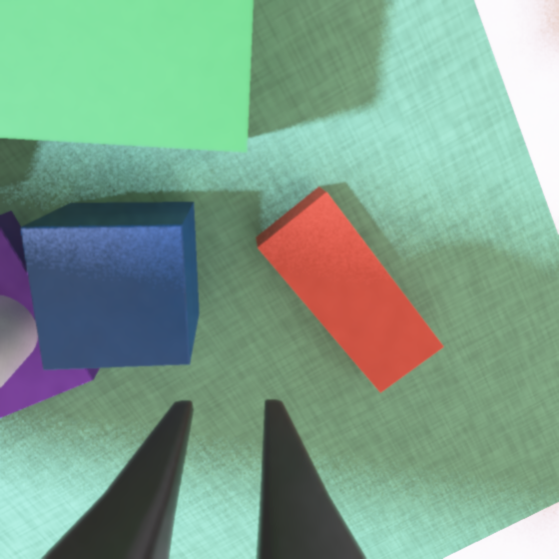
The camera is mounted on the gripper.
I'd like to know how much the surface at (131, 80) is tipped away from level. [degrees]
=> 0
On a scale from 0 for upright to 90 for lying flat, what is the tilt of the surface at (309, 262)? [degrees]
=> 90
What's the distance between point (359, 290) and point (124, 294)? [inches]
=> 3.7
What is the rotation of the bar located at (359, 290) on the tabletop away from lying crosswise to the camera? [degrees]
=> 52
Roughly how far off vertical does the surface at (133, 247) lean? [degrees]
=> 90
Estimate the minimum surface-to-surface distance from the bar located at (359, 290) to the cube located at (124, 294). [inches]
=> 1.0
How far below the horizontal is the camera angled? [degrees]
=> 72
